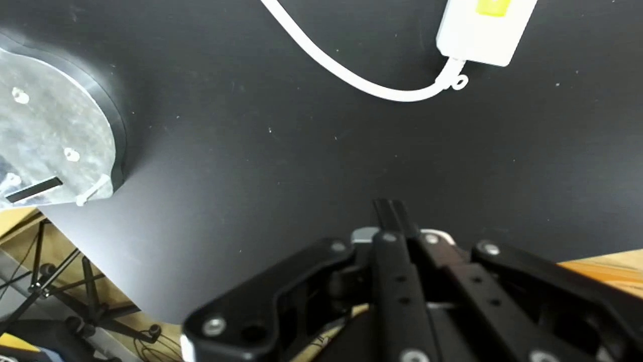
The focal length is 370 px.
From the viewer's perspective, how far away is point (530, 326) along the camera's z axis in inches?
3.05

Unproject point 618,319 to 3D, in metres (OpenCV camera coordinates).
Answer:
(0.073, 0.034, 0.091)

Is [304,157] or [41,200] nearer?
[304,157]

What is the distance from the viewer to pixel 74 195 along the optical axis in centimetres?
43.0

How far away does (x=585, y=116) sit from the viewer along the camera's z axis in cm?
31.2

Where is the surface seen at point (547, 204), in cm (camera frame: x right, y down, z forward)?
(22.3, 2.2, 36.5)

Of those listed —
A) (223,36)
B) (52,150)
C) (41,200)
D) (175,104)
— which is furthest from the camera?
(41,200)

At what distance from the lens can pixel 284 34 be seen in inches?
12.23

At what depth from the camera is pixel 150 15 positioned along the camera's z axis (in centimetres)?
31.8

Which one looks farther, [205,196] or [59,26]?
[205,196]

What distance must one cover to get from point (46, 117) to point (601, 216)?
0.56 metres

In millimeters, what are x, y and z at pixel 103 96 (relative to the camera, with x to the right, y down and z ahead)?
(-217, -86, 364)

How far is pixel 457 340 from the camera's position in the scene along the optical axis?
8.5 cm

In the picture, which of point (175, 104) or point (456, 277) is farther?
point (175, 104)

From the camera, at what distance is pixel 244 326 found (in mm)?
86

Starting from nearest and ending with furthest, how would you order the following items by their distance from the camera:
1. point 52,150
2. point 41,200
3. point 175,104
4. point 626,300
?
point 626,300, point 175,104, point 52,150, point 41,200

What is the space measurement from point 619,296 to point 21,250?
7.037 ft

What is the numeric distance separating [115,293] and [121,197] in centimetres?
158.9

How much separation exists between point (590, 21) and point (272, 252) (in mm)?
383

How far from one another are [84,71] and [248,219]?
22.3 centimetres

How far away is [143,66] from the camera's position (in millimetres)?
346

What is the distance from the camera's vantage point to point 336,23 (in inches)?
11.78

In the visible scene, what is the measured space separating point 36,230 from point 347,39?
179.6cm
